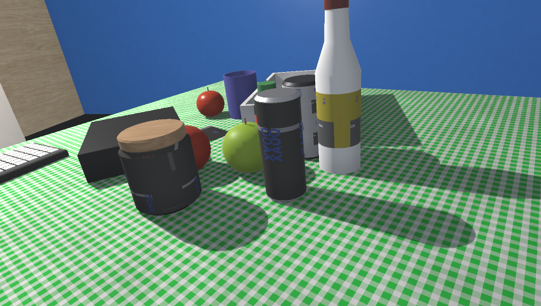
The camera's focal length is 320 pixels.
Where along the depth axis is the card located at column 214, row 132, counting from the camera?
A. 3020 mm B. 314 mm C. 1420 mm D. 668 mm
D
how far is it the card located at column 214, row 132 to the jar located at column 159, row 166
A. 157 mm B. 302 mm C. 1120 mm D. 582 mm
B
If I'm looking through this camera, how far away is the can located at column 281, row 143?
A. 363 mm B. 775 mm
A
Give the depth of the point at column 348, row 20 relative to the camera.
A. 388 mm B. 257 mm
A
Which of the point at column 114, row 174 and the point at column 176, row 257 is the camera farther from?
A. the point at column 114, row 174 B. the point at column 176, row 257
A
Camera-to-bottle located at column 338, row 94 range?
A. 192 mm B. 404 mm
B
